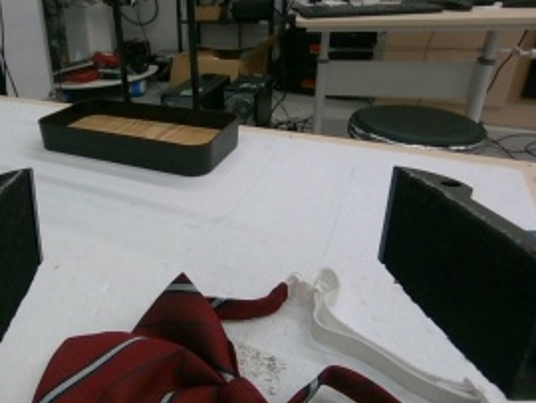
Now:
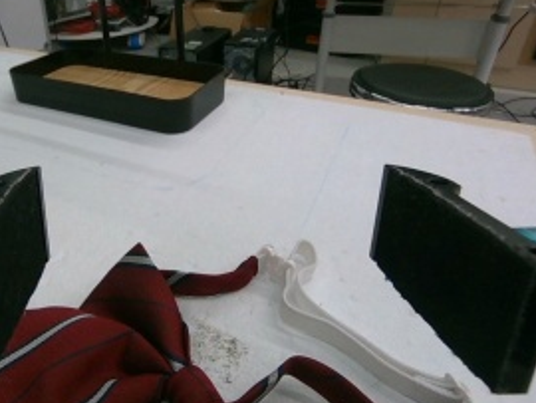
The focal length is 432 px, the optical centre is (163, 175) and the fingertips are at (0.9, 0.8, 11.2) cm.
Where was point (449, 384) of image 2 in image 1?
[468, 387]
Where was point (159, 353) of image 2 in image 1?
[211, 367]
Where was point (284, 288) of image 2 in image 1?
[314, 310]
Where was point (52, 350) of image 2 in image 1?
[113, 369]
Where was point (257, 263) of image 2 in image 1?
[286, 289]
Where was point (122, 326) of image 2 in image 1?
[174, 345]
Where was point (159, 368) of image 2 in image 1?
[212, 380]
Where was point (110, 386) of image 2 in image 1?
[169, 397]
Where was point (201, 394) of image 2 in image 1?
[251, 401]
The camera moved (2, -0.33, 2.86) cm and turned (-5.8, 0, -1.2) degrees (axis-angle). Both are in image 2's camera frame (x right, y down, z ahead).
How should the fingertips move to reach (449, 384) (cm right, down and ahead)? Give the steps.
Match in image 1: (468, 387)
Lens distortion: small
Without the rotation = (468, 387) rotated by (5.8, 0, 1.2) degrees = (451, 341)
Shift in y = 341 - 384 = -43 px
Pixels from centre = 341 - 175 = 166 px
Depth = (focal length * move down - pixels from centre * move ahead) / shift = (432 * (-0.33) - 166 * 2.86) / (-43) = (-142.56 - 474.76) / (-43) = -617.32 / (-43) = 14.4 cm
Right of the camera = (x - centre x) * depth / focal length = (449 - 163) * 14.4 / 432 = 9.5 cm
Down from the camera = (y - centre y) * depth / focal length = (384 - 175) * 14.4 / 432 = 7.0 cm
Offset = (right, down, depth) - fingertips = (9.5, 7.0, 14.4) - (0.9, 0.8, 11.2) = (8.6, 6.2, 3.2) cm
Between the fingers? no
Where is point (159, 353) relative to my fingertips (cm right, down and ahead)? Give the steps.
Match in image 1: (211, 367)
Lens distortion: small
Without the rotation = (211, 367) rotated by (5.8, 0, 1.2) degrees = (206, 318)
Shift in x = 206 - 159 = 47 px
Pixels from centre = 206 - 163 = 43 px
Depth = (focal length * move right - pixels from centre * move ahead) / shift = (432 * 2 - 43 * 2.86) / 47 = (864 - 122.98) / 47 = 741.02 / 47 = 15.8 cm
Right of the camera = (x - centre x) * depth / focal length = (159 - 163) * 15.8 / 432 = -0.1 cm
Down from the camera = (y - centre y) * depth / focal length = (353 - 175) * 15.8 / 432 = 6.5 cm
Offset = (right, down, depth) - fingertips = (-0.1, 6.5, 15.8) - (0.9, 0.8, 11.2) = (-1.0, 5.7, 4.6) cm
Between the fingers? no
